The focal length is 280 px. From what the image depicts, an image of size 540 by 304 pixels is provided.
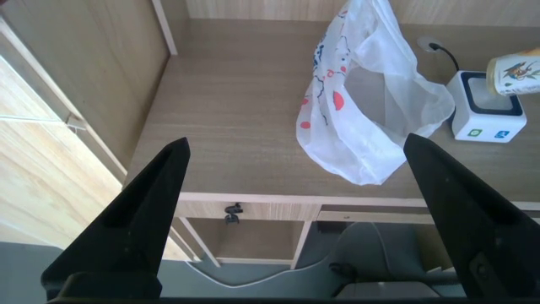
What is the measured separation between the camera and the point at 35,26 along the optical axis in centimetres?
29.2

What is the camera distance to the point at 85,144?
0.396m

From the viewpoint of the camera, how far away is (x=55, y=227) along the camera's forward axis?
2.545ft

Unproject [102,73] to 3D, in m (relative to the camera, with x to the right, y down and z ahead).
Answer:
(-0.237, -0.124, 0.404)

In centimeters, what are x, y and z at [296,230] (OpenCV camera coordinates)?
(8.7, 21.0, 82.5)

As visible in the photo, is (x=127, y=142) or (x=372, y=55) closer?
(x=127, y=142)

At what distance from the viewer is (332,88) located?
1.324 ft

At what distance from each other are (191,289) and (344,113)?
0.895 m

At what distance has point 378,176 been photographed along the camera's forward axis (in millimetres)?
396

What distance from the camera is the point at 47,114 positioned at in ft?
1.125

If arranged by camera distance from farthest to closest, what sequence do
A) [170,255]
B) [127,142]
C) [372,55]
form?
1. [170,255]
2. [372,55]
3. [127,142]

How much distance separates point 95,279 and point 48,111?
1.193 ft

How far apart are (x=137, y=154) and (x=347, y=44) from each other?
1.237 ft

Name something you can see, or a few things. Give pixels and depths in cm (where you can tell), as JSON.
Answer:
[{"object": "scanner", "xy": [487, 118], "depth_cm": 44.4}, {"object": "bag", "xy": [363, 101]}]

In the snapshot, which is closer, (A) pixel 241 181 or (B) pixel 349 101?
(B) pixel 349 101

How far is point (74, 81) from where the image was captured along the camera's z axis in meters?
0.353

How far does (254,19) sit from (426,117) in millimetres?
455

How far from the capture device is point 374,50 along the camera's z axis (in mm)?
546
